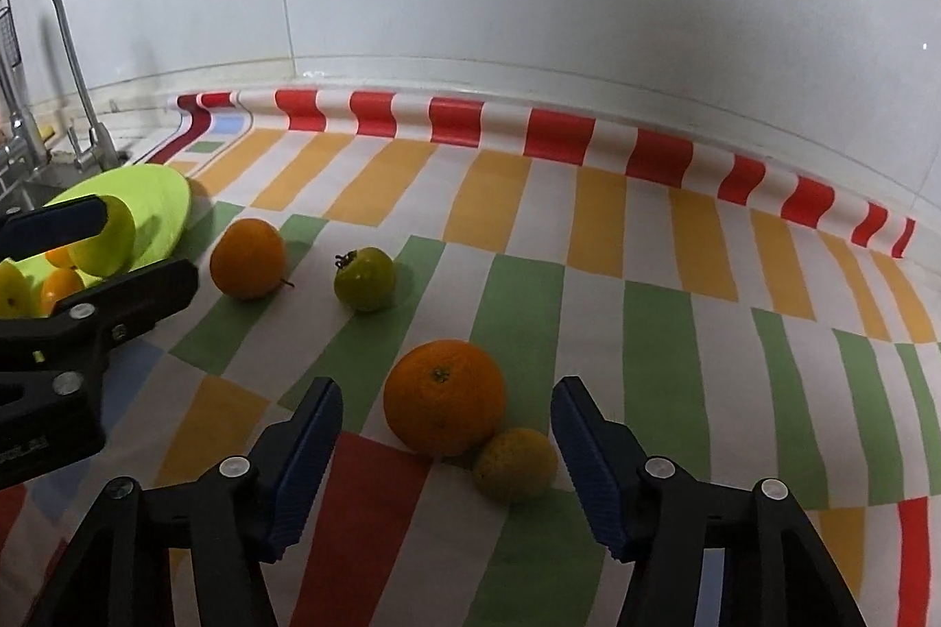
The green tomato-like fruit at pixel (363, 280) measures 1.1 inches across.
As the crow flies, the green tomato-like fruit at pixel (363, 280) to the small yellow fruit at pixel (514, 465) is 3.9 inches.
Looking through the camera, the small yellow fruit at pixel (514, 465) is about 4.7 inches away.
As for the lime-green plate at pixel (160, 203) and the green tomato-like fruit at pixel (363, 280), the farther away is the lime-green plate.
